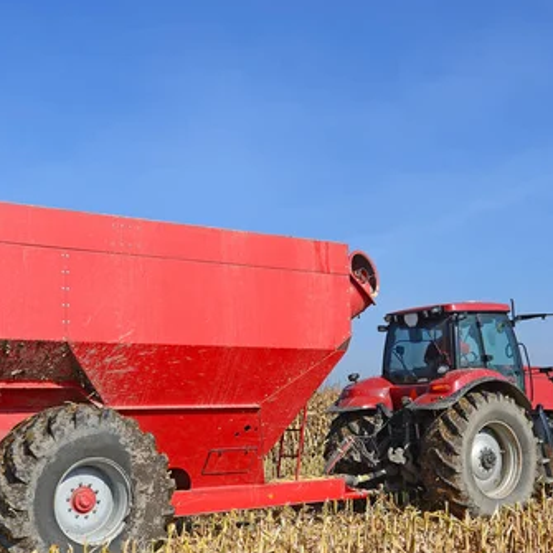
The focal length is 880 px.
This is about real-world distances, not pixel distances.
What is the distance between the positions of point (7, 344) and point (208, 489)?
1.92 metres

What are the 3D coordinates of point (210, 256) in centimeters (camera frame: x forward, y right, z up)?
(634, -48, 14)

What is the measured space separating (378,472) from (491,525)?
61.8 inches

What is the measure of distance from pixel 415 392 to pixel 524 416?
3.36 ft

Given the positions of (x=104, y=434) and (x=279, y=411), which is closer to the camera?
(x=104, y=434)

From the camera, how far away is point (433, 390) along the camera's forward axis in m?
8.07

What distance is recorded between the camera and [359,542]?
5.56 m

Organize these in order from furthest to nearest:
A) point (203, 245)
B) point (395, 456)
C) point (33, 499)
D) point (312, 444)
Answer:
point (312, 444) → point (395, 456) → point (203, 245) → point (33, 499)

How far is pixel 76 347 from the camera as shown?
5.65 m

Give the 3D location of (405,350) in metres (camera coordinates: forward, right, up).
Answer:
(9.19, 1.32, -0.77)

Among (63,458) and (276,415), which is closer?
(63,458)

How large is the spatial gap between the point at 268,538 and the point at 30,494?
1.70m

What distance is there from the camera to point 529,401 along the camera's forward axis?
8661mm

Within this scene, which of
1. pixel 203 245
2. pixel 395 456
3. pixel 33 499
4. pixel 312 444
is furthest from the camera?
pixel 312 444

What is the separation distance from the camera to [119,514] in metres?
5.56

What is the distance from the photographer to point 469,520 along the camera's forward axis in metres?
7.08

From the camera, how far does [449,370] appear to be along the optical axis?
8.73 metres

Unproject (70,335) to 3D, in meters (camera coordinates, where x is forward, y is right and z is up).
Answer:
(5.61, -1.33, -0.38)

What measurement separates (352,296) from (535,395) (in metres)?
3.52

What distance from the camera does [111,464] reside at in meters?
5.47

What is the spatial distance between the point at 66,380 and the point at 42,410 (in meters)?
0.26

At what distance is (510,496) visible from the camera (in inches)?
323

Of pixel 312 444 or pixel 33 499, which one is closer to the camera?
pixel 33 499
